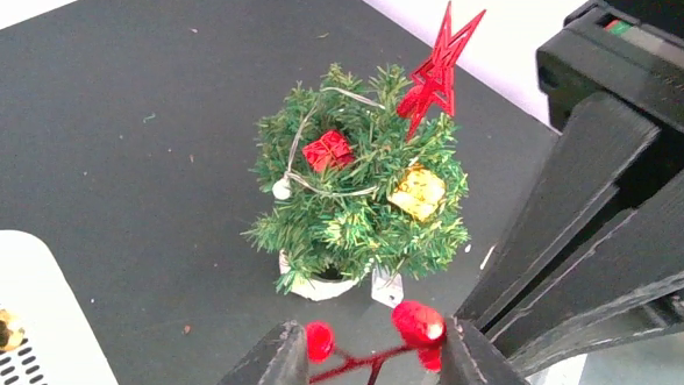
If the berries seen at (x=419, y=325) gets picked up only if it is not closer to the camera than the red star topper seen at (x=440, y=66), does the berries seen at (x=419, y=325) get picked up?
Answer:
no
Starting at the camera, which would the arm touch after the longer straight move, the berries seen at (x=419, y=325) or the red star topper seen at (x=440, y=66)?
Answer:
the red star topper
